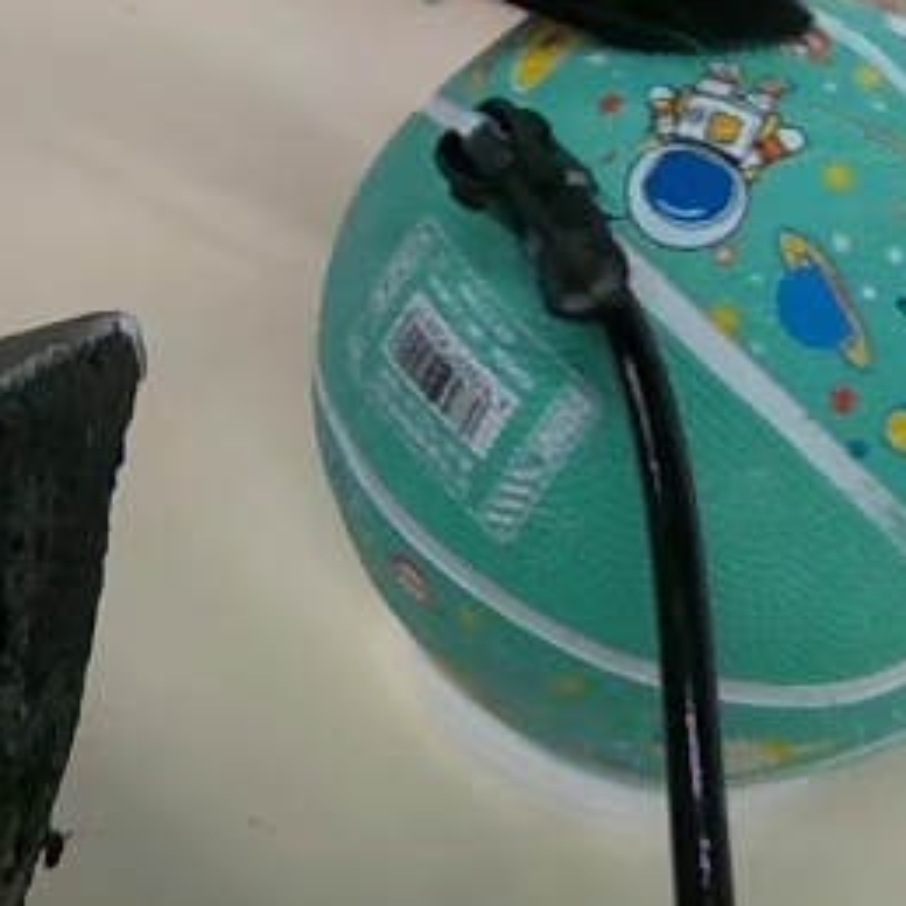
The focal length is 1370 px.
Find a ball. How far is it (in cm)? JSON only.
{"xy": [823, 425], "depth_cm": 22.8}
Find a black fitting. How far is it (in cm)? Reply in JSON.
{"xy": [529, 190], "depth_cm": 22.6}
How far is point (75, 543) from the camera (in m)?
0.089
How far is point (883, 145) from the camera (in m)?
0.239
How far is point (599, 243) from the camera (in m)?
0.214
